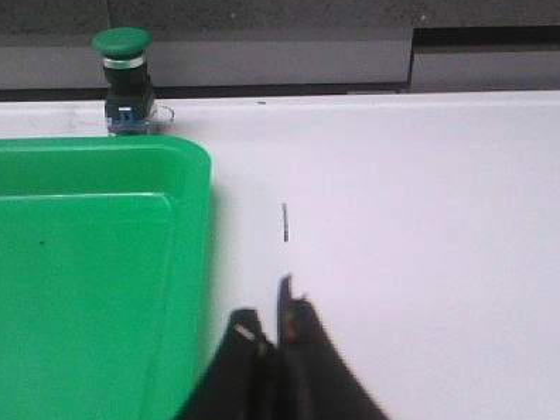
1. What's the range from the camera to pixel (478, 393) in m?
0.304 meters
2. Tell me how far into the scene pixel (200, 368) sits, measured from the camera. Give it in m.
0.310 meters
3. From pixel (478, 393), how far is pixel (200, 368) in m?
0.120 meters
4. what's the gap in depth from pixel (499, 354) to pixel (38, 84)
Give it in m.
0.215 meters
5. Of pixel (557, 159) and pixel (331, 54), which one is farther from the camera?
pixel (331, 54)
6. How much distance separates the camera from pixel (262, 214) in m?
0.411 meters
